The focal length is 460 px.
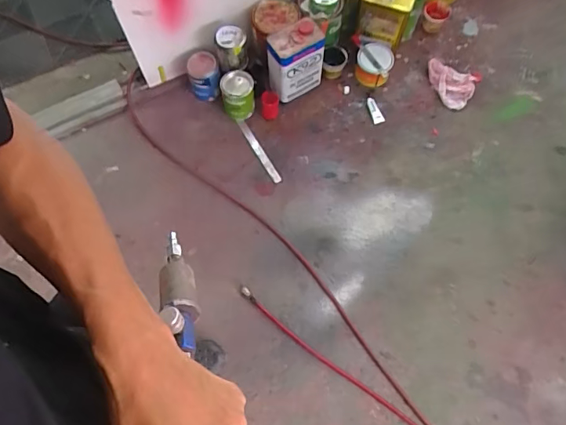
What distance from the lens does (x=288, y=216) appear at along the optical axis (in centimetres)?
149.1

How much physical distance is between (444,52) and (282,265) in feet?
3.478

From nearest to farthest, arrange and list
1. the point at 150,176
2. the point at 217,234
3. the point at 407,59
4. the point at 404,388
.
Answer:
the point at 404,388, the point at 217,234, the point at 150,176, the point at 407,59

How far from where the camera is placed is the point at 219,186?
5.198 feet

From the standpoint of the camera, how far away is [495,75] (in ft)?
5.671

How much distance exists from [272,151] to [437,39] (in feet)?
2.746

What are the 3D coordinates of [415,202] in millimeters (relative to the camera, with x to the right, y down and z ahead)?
(434, -32, 1501)

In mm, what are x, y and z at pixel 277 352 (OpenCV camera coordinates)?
(-17, 410, 1335)

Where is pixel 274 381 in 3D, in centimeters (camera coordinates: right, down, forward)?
(-2.4, 48.3, 130.4)

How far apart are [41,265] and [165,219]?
113.1 cm

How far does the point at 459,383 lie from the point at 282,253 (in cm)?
63.1

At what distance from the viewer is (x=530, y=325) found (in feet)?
4.502

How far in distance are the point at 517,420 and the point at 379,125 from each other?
101.7 cm

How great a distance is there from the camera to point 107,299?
0.313 meters

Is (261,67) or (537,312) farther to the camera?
(261,67)

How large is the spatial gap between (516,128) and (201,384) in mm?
1627

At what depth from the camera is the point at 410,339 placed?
1335 millimetres

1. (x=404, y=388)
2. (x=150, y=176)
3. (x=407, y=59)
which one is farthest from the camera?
(x=407, y=59)

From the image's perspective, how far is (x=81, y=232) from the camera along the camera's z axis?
336 millimetres

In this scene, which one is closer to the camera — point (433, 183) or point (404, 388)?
point (404, 388)

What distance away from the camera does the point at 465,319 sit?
53.41 inches

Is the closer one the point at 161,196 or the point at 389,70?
the point at 161,196

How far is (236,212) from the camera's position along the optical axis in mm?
1506
